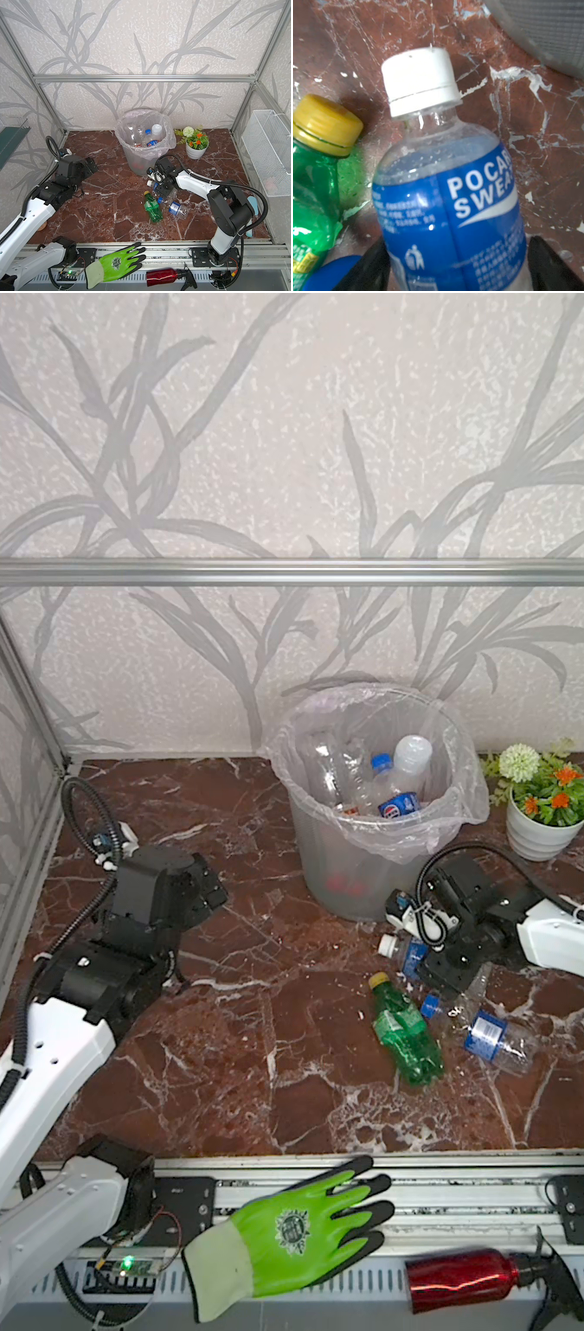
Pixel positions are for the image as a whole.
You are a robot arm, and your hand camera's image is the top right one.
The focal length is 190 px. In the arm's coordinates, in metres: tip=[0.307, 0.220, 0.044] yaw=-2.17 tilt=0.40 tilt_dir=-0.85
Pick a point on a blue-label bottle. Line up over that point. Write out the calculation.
Blue-label bottle: at (445, 192)
Where the gripper would land: (455, 244)
Gap right in the picture ≈ -0.006 m
Gap up in the picture ≈ 0.033 m
Picture right, in the arm's axes = (cos(yaw), sin(yaw)) = (cos(-2.17), sin(-2.17)) = (-0.564, -0.826)
Picture up, in the arm's axes = (-sin(yaw), cos(yaw)) = (0.826, -0.564)
Move = gap right × picture right + gap up × picture up = -0.006 × (-0.564, -0.826) + 0.033 × (0.826, -0.564) = (0.031, -0.014) m
Goal = tip + move = (0.307, 0.220) + (0.031, -0.014) = (0.338, 0.206) m
Distance to move = √(0.031² + (-0.014)²) = 0.034 m
Lined up before the move (within 0.02 m)? 0.034 ≥ 0.02, so no
